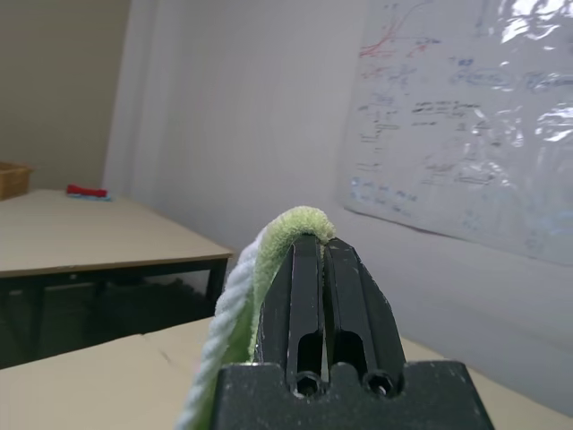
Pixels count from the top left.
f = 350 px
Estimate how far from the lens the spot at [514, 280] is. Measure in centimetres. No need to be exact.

Around 113cm.

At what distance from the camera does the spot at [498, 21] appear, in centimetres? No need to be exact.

I'd say 119cm.

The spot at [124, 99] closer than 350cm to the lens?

yep

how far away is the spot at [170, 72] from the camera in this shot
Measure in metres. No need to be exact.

I'd say 2.19m.

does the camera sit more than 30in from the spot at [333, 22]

yep

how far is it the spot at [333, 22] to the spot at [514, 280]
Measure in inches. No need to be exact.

About 50in, straight-line.

